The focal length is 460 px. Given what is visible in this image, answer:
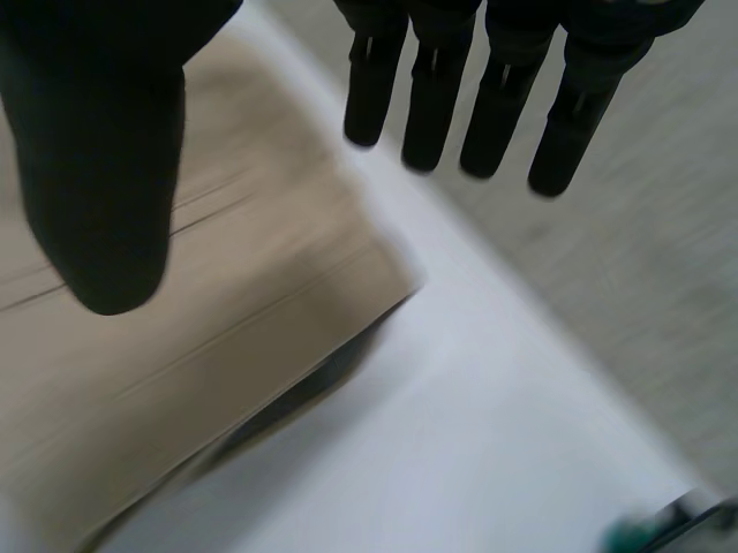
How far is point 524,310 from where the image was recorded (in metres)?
0.64

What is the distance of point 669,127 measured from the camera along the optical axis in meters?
0.50

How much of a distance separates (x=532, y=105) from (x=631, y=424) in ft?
1.43

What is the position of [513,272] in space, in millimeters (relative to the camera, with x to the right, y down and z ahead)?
(209, 0, 637)

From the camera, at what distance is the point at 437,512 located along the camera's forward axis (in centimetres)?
37.7

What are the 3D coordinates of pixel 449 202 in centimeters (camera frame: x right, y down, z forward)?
(12.3, -10.3, 66.7)

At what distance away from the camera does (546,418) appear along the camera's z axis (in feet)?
1.70

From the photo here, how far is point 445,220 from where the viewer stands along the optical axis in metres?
0.67

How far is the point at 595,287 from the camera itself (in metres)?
0.58

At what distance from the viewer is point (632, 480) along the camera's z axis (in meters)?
0.53

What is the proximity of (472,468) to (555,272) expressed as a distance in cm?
30.3

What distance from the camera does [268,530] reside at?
0.31 metres

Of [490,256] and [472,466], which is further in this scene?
[490,256]

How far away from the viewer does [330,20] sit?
0.71 m

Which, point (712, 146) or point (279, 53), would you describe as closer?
point (712, 146)

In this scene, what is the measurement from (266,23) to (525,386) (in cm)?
71.6

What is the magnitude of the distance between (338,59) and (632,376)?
0.63m

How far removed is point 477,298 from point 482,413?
0.17 metres

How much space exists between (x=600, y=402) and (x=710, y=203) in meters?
0.27

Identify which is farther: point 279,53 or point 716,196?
point 279,53

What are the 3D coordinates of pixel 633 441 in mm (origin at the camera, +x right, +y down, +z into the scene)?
(340, 214, 570)
